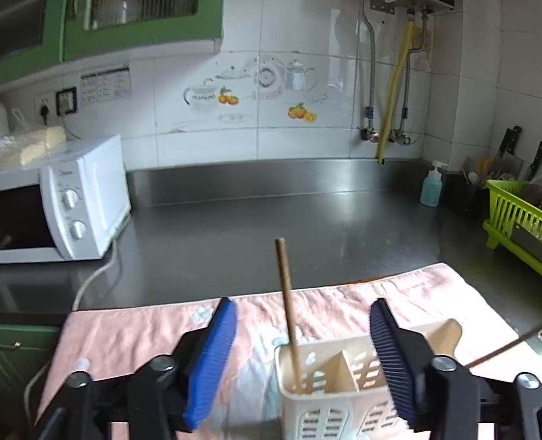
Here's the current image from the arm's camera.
Operator: How much more distant than the spot at pixel [350, 363] is the soap bottle @ [431, 185]?
Options: 26.2 in | 43.6 in | 15.7 in
Robot: 26.2 in
Operator: quick check: the cream slotted utensil holder @ [325, 406] or the white microwave @ [45, 205] closer to cam?
Options: the cream slotted utensil holder | the white microwave
Robot: the cream slotted utensil holder
Operator: Please report the distance between the lens and the spot at pixel [307, 104].
Options: 37.0 in | 17.8 in | 76.9 in
Robot: 37.0 in
Operator: For this image, determine the depth of the spot at pixel [183, 350].
Options: 0.3 in | 1.6 in | 3.4 in | 0.7 in
Robot: 3.4 in
